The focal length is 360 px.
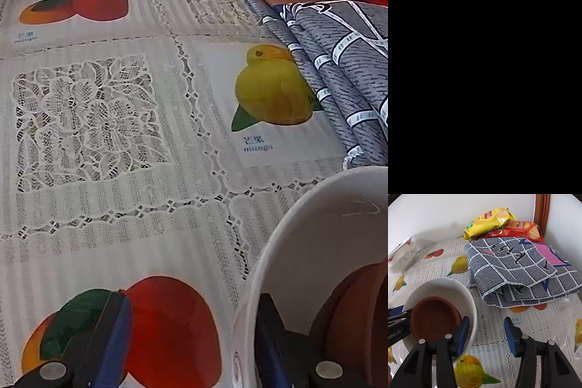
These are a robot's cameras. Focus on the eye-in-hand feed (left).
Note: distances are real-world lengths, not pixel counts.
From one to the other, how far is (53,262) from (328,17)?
0.667 feet

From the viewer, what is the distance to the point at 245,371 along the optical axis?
0.081 meters

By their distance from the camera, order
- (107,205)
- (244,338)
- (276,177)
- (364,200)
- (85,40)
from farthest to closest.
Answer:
(85,40) > (276,177) > (107,205) > (364,200) > (244,338)

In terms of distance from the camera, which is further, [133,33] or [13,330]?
[133,33]

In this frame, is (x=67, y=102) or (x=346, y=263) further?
(x=67, y=102)

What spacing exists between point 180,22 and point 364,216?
7.48 inches

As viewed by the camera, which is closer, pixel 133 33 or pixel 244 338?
pixel 244 338

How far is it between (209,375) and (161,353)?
2.2 cm

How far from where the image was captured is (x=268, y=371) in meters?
0.081

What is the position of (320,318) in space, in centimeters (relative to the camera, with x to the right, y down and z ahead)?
(4.3, 4.2, 11.1)

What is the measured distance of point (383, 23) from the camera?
20.5 cm

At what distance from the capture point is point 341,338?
0.314ft

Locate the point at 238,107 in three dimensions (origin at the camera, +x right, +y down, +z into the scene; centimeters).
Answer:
(2.6, -5.0, 20.3)

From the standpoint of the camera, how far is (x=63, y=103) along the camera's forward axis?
0.615 ft

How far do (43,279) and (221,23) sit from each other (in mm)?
212

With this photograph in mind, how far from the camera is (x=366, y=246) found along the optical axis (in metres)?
0.131

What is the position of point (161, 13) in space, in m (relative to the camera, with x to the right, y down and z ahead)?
(-0.024, -0.135, 0.243)

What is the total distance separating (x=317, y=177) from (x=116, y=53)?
14.2cm

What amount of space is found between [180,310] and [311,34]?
177 millimetres

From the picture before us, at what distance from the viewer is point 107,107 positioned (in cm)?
19.0

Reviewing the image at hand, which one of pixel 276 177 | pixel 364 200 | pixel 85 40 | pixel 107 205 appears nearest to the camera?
pixel 364 200

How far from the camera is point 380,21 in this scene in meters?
0.205

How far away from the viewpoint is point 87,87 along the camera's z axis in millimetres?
195
